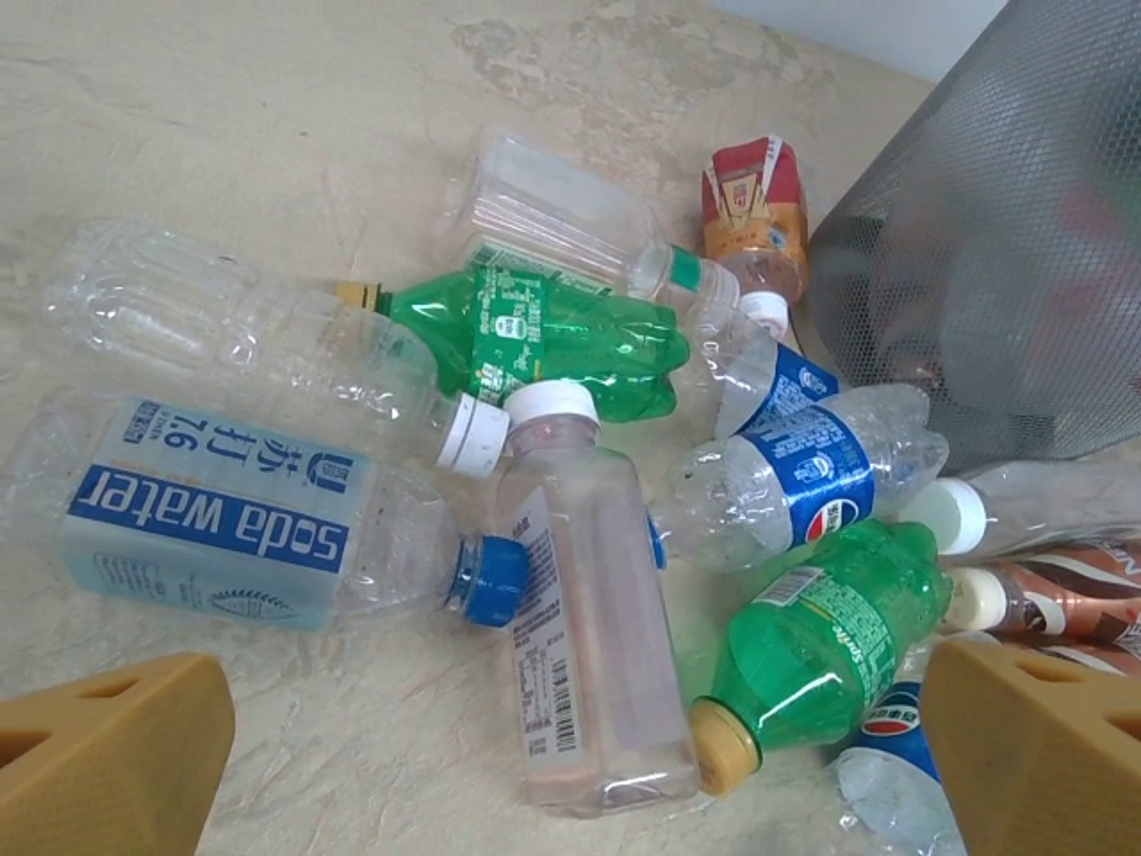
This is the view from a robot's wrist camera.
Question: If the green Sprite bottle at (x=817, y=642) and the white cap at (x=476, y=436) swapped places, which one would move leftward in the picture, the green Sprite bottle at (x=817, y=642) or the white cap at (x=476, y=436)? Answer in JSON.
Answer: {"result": "the green Sprite bottle"}

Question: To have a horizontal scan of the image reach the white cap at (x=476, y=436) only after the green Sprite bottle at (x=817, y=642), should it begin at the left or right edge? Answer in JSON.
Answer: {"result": "right"}

